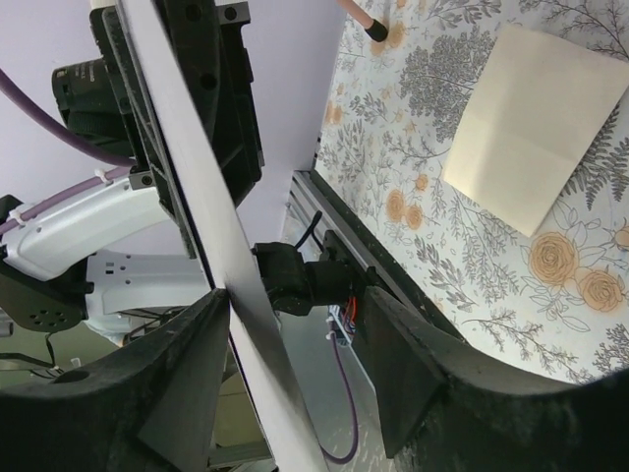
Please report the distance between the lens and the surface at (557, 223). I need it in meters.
0.317 m
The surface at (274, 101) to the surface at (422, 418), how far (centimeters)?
73.0 cm
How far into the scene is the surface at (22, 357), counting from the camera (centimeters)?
70.6 cm
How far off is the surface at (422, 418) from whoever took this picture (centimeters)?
7.9 cm
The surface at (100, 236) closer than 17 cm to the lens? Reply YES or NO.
NO
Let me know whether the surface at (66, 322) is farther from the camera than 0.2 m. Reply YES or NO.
YES
